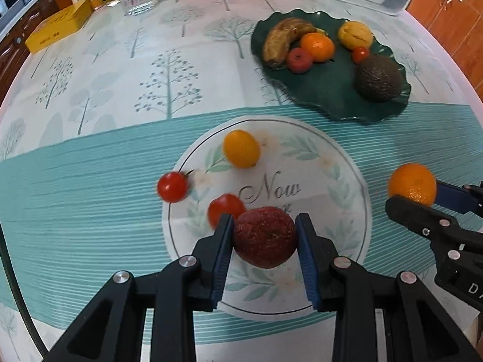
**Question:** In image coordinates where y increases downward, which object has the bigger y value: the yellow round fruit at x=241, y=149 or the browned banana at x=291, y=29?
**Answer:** the yellow round fruit

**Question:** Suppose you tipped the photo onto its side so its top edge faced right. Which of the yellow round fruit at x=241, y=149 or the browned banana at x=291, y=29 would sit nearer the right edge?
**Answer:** the browned banana

